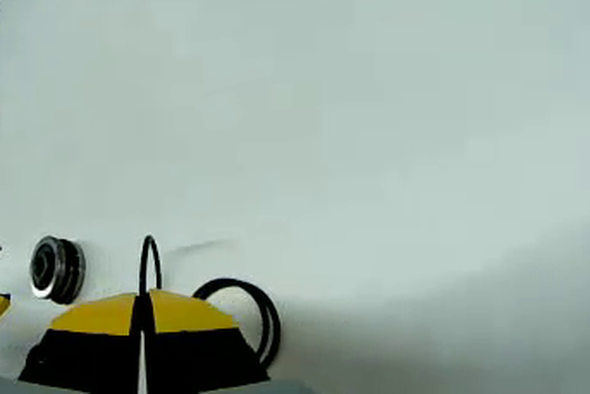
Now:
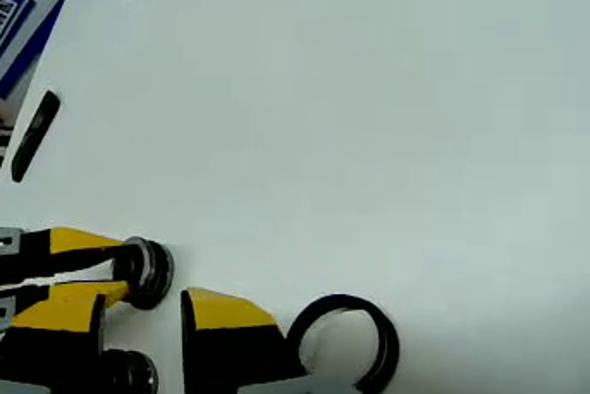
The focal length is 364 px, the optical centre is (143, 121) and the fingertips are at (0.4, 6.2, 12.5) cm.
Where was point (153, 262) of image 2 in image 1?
[63, 260]
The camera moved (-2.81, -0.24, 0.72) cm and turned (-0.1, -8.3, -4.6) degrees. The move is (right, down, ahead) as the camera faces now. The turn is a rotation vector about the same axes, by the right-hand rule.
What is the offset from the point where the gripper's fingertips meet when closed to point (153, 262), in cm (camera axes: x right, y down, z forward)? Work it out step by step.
In image 1: (63, 260)
Lens distortion: too large to triangulate
Depth ~ 19.5 cm
Right of the camera ~ 0.6 cm
Down from the camera ~ 8.0 cm
From the fingertips = (right, down, depth) - fingertips = (0.6, 8.0, 19.5) - (0.4, 6.2, 12.5) = (0.2, 1.8, 7.0) cm
Between the fingers? no
